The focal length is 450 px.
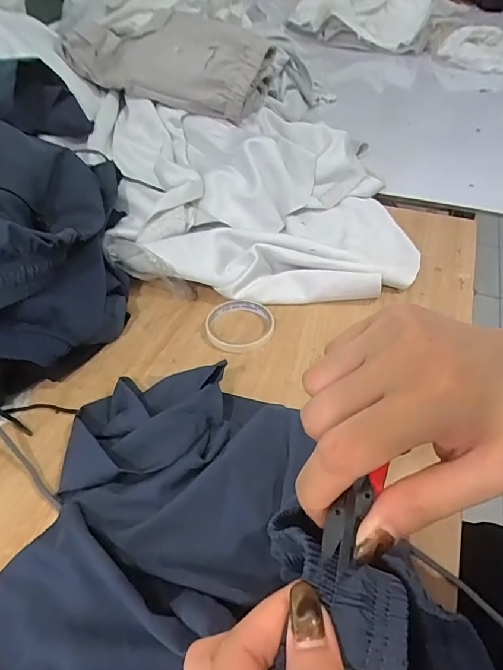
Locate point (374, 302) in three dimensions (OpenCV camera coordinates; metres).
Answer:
(0.171, -0.045, 0.628)

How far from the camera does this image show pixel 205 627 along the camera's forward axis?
0.947 feet

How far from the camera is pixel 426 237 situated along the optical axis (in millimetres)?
740

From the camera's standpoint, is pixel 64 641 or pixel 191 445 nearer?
pixel 64 641

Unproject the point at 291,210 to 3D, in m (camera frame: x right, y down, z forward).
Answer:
(0.070, -0.215, 0.778)

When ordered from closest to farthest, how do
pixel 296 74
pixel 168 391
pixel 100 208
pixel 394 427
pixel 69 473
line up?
pixel 394 427 < pixel 69 473 < pixel 168 391 < pixel 100 208 < pixel 296 74

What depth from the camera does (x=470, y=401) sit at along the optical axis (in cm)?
15.7

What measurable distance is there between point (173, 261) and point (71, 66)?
41.0cm

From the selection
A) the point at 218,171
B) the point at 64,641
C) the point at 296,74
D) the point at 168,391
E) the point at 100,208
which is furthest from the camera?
the point at 296,74

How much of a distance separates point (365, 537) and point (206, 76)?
784 millimetres

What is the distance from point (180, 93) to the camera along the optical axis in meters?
0.761

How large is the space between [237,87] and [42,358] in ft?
1.892

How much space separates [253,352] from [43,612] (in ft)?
1.092

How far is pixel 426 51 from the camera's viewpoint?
4.935 feet

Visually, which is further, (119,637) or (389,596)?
(119,637)

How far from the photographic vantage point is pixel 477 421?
15.8 centimetres

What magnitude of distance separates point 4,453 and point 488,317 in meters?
1.881

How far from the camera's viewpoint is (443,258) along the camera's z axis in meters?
0.694

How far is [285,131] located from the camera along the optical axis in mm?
858

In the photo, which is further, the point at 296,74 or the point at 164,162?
the point at 296,74

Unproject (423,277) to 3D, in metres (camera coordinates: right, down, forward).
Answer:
(0.252, -0.085, 0.662)

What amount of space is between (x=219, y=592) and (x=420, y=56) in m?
1.707

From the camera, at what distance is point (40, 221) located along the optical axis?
0.549 m
